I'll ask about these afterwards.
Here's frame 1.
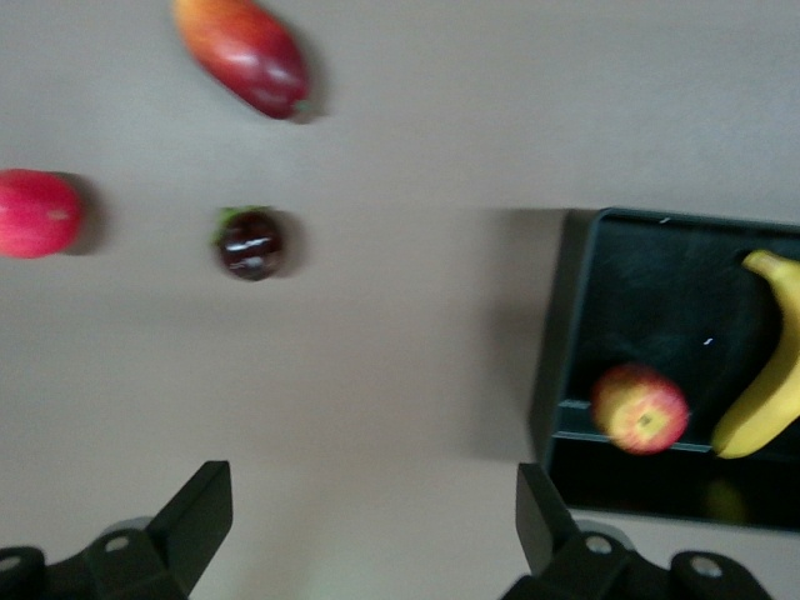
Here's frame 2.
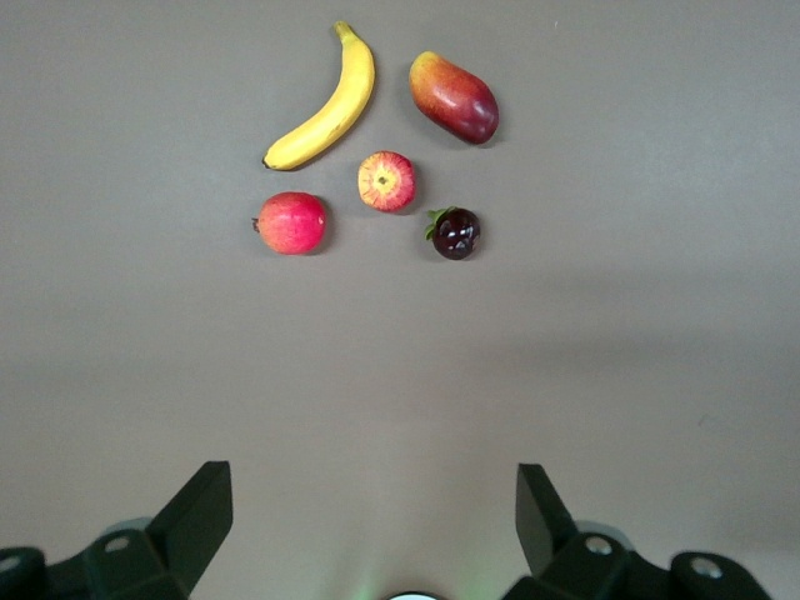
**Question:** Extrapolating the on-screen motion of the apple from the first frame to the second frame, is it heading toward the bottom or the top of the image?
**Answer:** the top

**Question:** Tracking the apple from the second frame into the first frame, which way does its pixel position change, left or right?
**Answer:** right

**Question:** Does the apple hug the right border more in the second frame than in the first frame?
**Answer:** no

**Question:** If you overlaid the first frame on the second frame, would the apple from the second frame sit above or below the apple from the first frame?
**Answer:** above

